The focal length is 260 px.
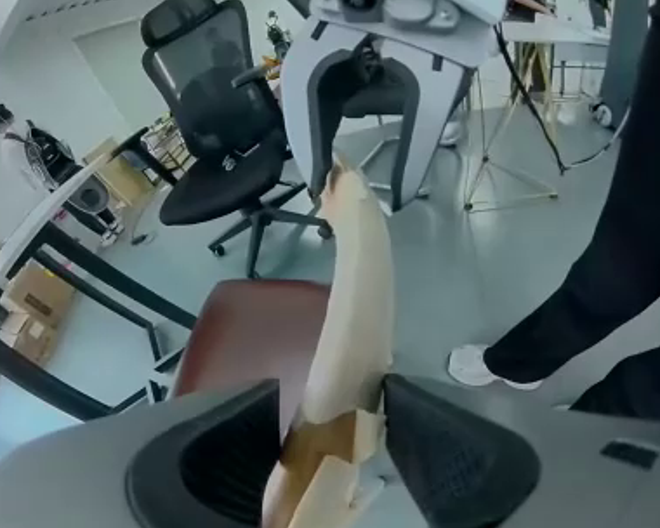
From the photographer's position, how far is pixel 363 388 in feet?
0.31

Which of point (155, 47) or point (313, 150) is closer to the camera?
point (313, 150)

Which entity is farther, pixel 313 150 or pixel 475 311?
pixel 475 311

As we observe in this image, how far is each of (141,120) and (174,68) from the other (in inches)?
134.67

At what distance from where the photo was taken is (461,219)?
981 mm

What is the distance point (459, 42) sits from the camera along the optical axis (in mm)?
111

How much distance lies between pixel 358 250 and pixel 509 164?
139.0cm

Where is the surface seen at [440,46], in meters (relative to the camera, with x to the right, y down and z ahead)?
(0.062, -0.123, 0.115)

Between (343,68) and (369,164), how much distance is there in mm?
1346

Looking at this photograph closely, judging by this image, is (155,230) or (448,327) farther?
(155,230)

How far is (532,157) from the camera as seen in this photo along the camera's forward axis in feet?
3.48

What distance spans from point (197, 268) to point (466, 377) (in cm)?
132.2

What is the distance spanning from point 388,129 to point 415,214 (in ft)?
2.93

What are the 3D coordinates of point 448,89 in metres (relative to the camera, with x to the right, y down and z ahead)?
(0.069, -0.101, 0.126)

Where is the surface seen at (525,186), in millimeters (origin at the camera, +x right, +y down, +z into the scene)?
(865, -340, 969)

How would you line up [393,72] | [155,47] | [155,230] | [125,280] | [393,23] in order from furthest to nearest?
[155,230]
[155,47]
[125,280]
[393,72]
[393,23]

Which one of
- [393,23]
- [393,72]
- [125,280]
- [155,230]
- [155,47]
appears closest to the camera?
[393,23]

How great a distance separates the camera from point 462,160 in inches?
47.20

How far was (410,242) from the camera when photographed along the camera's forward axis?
99.4 centimetres

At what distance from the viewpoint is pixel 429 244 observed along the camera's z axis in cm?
96.1

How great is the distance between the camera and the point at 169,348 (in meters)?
1.05

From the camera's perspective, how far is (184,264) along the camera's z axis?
138.1 centimetres

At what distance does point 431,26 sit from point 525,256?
3.074ft
